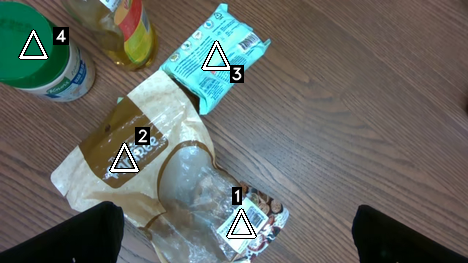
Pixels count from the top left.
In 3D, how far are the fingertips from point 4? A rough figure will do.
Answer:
That's about 21 centimetres.
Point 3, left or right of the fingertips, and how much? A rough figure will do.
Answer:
Estimate: 2 centimetres to the left.
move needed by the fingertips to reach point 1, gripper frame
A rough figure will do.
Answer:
1 centimetre to the right, 13 centimetres down and 11 centimetres forward.
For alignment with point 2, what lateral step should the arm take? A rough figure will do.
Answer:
About 10 centimetres to the left, I think.
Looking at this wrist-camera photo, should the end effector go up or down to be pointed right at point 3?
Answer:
It has to go up to point at point 3.
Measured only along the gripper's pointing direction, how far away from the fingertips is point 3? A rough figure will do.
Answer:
Approx. 21 centimetres.
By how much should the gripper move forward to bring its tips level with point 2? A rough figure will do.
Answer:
About 12 centimetres, forward only.
